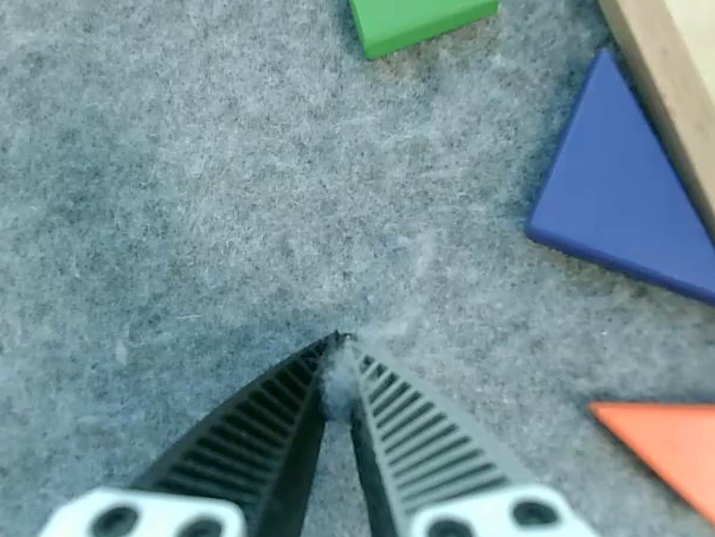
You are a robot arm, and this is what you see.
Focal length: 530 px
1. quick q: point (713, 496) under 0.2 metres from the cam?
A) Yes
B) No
A)
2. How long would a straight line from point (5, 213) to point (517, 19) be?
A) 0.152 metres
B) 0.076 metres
A)
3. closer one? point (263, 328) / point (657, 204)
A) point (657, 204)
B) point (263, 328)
A)
